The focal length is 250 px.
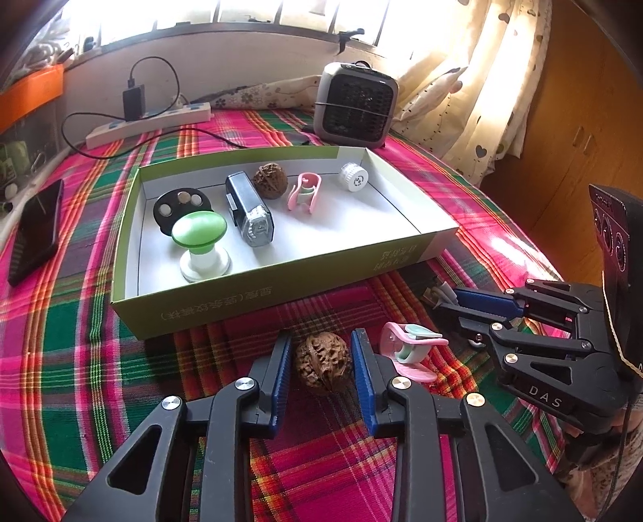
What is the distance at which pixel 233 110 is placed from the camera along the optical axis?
0.421 meters

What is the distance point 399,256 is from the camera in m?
0.165

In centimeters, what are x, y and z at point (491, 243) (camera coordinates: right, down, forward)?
(21.2, -3.6, 25.4)

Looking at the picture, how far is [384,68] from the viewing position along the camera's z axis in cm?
49.9

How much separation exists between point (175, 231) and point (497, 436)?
0.168 m

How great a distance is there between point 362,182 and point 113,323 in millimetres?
246

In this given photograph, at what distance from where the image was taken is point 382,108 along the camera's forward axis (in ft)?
0.978

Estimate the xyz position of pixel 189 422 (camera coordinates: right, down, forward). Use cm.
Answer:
(-4.2, 4.8, 6.0)

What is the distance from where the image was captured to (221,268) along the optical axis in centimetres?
14.7

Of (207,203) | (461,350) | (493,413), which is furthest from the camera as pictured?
(207,203)

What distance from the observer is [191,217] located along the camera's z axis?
12.7 cm

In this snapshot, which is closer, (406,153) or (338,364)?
(338,364)

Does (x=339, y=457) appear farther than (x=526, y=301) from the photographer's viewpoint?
No

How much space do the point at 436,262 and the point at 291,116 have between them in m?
0.426

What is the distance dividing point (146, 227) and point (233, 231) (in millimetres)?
75

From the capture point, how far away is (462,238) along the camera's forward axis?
241 millimetres

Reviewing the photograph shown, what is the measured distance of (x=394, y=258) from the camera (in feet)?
0.536

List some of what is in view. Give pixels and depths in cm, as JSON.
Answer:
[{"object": "green knob", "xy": [200, 245], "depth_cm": 11.9}, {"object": "black disc", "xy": [177, 203], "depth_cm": 14.8}, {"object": "torch", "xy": [249, 211], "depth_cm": 15.0}, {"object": "green box", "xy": [281, 293], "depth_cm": 13.3}, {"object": "loose walnut", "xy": [322, 363], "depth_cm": 10.2}, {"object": "white cap", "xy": [354, 178], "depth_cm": 22.9}]
